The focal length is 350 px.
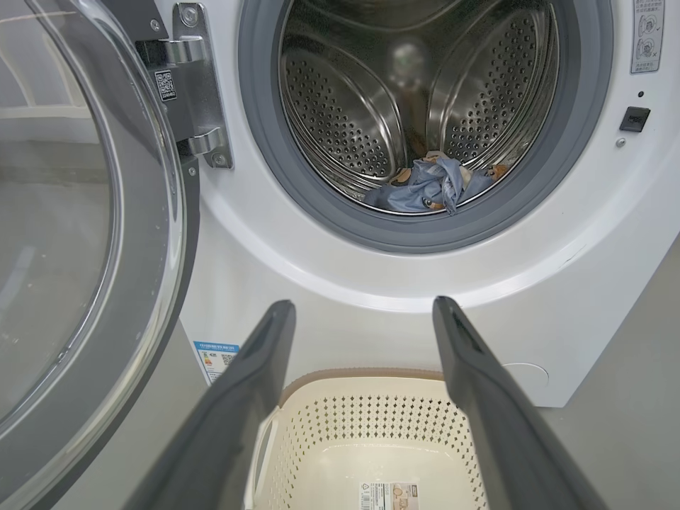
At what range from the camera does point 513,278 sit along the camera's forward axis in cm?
38.0

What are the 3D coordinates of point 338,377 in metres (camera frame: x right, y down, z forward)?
(-0.001, 0.155, 0.442)

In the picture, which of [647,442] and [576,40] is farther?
[647,442]

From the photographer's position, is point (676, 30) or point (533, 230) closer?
point (676, 30)

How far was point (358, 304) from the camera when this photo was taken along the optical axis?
412 millimetres

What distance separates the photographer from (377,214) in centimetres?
39.9

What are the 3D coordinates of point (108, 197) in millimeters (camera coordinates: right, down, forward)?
(-146, -36, 229)

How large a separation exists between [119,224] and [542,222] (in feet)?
1.20

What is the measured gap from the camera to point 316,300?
16.22 inches

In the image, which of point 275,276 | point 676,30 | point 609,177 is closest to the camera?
point 676,30

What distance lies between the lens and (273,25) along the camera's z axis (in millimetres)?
260

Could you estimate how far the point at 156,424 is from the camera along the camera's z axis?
53.1cm

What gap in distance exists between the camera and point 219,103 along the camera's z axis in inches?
11.59

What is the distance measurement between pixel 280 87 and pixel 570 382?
20.91 inches

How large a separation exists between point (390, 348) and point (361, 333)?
47 mm

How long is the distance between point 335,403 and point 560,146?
0.40 m

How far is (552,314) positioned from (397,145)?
37.7 centimetres

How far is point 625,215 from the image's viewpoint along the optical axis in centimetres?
30.5

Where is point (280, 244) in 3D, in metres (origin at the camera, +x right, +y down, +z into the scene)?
(-0.065, -0.011, 0.386)

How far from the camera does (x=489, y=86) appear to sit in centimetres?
52.6

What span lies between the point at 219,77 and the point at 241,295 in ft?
0.78

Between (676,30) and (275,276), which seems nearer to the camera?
(676,30)

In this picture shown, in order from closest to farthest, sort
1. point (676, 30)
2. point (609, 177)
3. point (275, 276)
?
1. point (676, 30)
2. point (609, 177)
3. point (275, 276)
